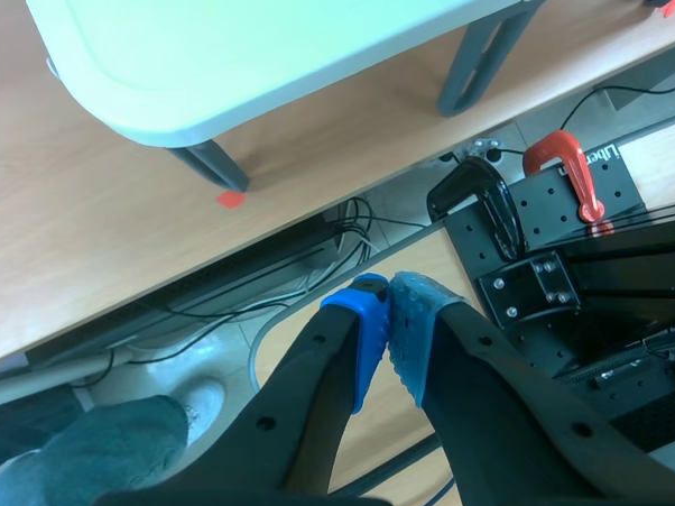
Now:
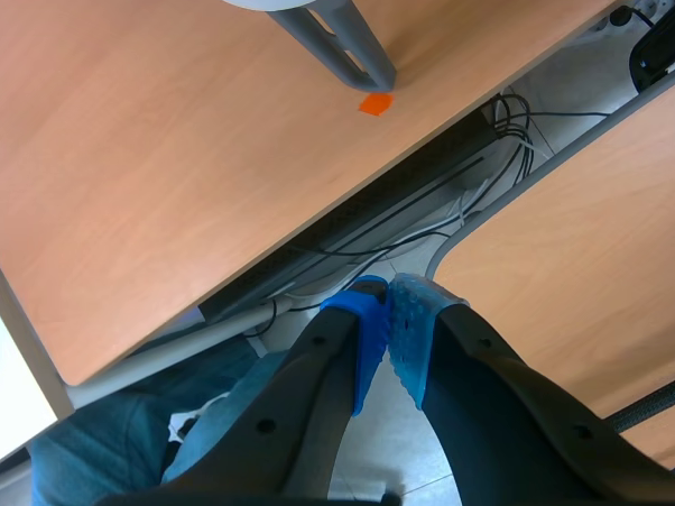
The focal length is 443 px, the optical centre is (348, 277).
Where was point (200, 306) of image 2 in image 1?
[28, 352]
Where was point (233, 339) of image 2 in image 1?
[57, 389]
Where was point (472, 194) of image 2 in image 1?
[320, 273]
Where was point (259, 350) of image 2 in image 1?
[85, 403]
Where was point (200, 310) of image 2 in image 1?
[25, 355]
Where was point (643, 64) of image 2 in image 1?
[433, 205]
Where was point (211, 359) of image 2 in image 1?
[24, 410]
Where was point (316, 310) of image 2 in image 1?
[158, 365]
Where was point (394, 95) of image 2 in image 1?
[246, 195]
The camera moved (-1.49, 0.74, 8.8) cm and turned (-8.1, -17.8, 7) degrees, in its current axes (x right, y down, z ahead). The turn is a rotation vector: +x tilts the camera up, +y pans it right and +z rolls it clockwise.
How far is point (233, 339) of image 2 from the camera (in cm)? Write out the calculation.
In image 1: (57, 389)
Lens distortion: small
Without the rotation = (57, 389) rotated by (8.1, 17.8, -7) degrees = (239, 336)
Disparity in x = 239 - 233 = 6 px, too small to triangulate
Depth by eye ~ 109.4 cm
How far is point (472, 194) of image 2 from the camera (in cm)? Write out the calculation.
In image 1: (320, 273)
Lens distortion: small
Without the rotation = (320, 273) rotated by (8.1, 17.8, -7) degrees = (456, 203)
Disparity in x = 456 - 472 = -16 px
Pixels from centre = 456 - 348 = 108 px
Depth = (focal length * move right - pixels from centre * move ahead) / disparity = (443 * (-1.49) - 108 * 8.8) / (-16) = (-660.07 - 950.4) / (-16) = -1610.47 / (-16) = 100.7 cm
